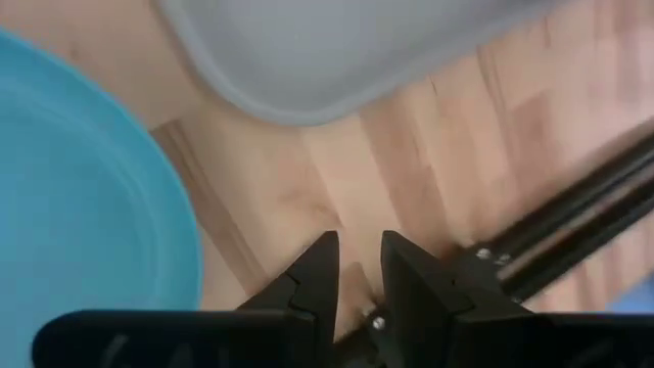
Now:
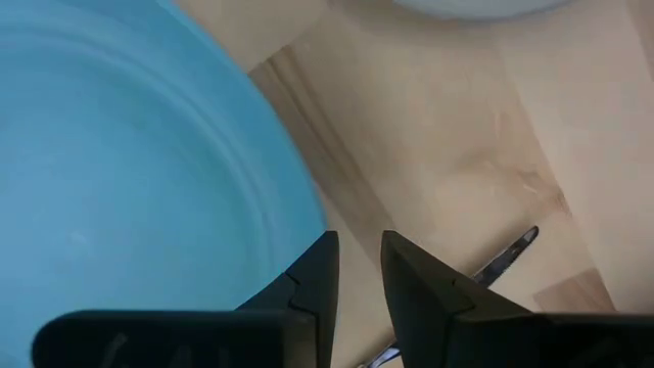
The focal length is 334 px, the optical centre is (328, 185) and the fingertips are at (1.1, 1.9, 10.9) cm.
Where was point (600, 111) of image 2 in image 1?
[354, 173]
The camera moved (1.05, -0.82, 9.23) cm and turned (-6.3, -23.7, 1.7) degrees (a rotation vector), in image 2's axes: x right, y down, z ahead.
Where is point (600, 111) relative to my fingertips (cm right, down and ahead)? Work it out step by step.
In image 1: (354, 173)
Lens distortion: small
Without the rotation = (354, 173) rotated by (6.3, 23.7, -1.7) degrees = (507, 128)
Parallax in x = 507 - 600 = -93 px
Pixels from centre = 507 - 328 = 179 px
Depth = (focal length * move right - pixels from centre * move ahead) / parallax = (334 * 1.05 - 179 * 9.23) / (-93) = (350.7 - 1652.17) / (-93) = -1301.47 / (-93) = 14.0 cm
Right of the camera: about 11.6 cm
Down from the camera: about -3.1 cm
Offset = (right, down, depth) - fingertips = (11.6, -3.1, 14.0) - (1.1, 1.9, 10.9) = (10.5, -5.0, 3.1) cm
Would the fingertips close on that exact spot? no
